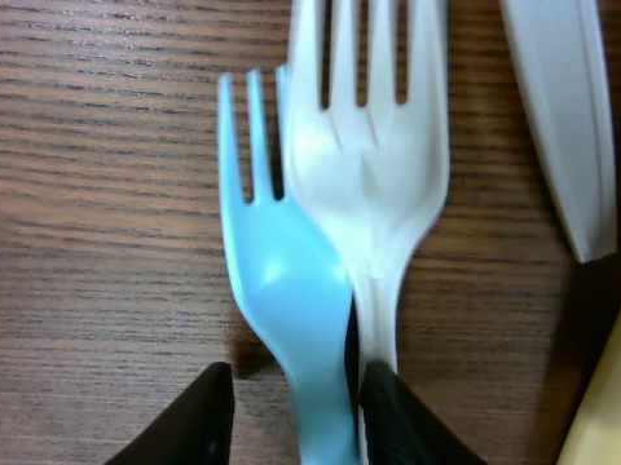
| point <5, 313> to point <496, 204> dist (cm) | 12 |
| point <74, 53> distance to camera (cm) | 8 |
| Euclidean distance point <221, 235> to point <580, 62> (cm) | 8 |
| distance from camera to point <580, 62> (cm) | 8 |
| lens-to-point <325, 224> distance (cm) | 8 |
| d(point <325, 224>, point <74, 53>) (cm) | 6 |
